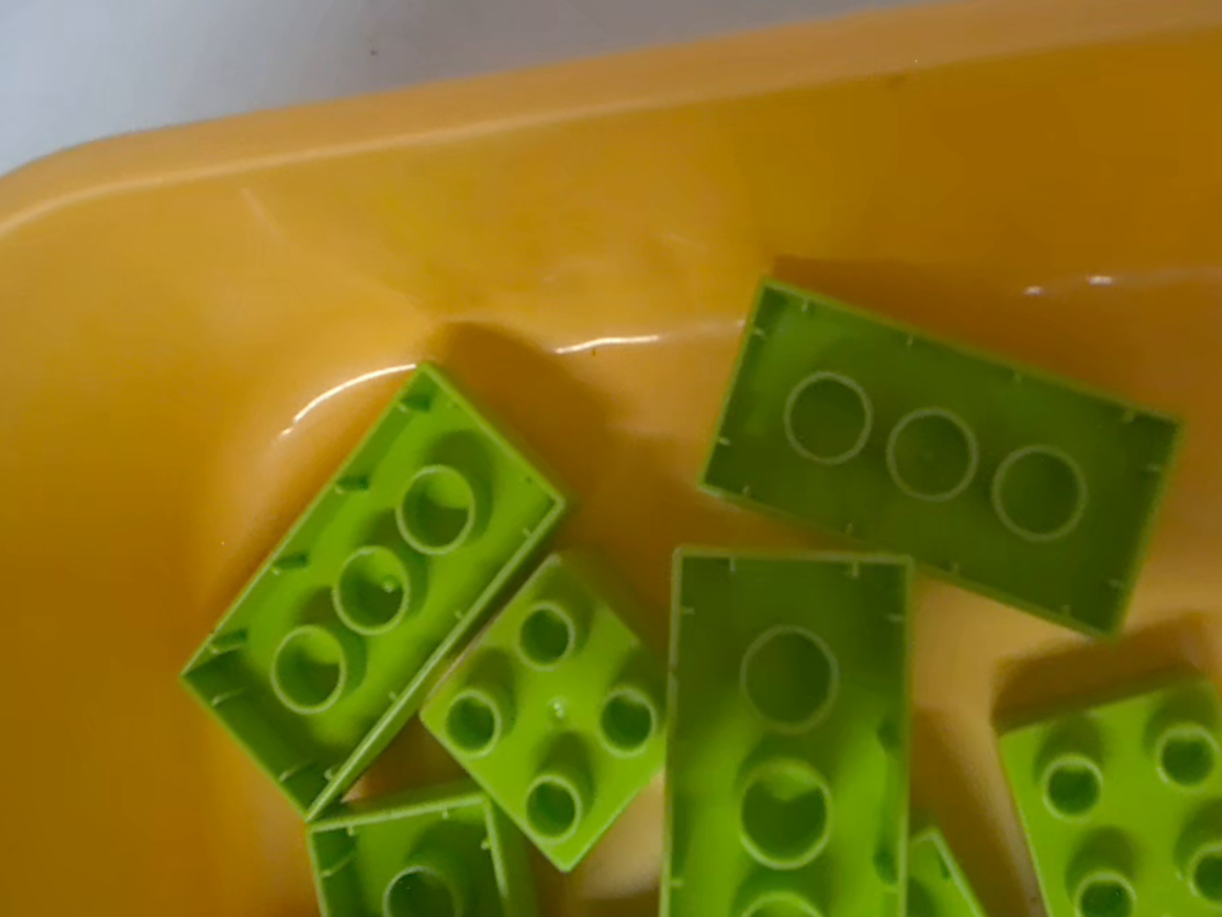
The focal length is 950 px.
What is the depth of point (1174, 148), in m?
0.111
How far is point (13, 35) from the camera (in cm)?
17.4
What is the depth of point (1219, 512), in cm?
14.5
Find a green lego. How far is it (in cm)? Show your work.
Location: (388, 571)
Endpoints: (248, 752), (498, 431)
Size in the image = √((498 - 248)² + (752 - 431)²) = 407 px
Physical size ≈ 6.3 cm
Depth = focal length × physical size / size in the image = 950 × 6.3 / 407 = 14.7 cm
